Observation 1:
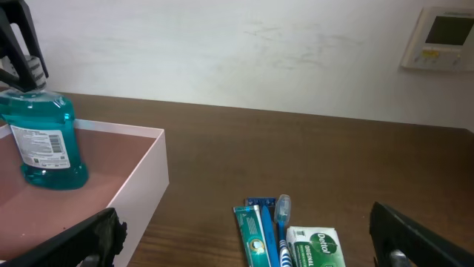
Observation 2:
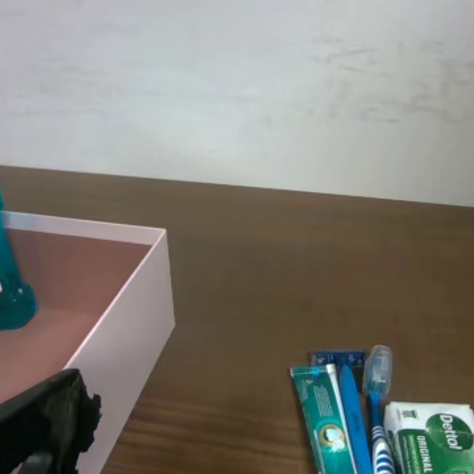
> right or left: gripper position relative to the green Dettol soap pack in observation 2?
left
